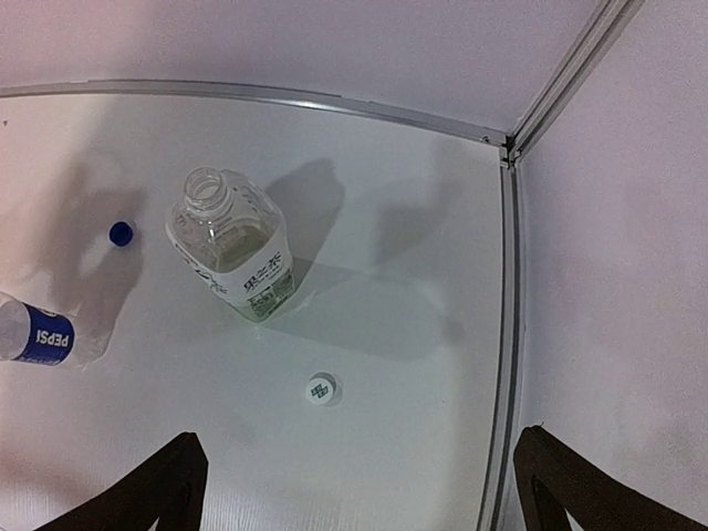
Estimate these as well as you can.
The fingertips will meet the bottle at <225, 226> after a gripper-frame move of 8.6 centimetres left, 1.0 centimetres up and 16.4 centimetres forward.
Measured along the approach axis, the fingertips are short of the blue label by 17.0 centimetres.
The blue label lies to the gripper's left.
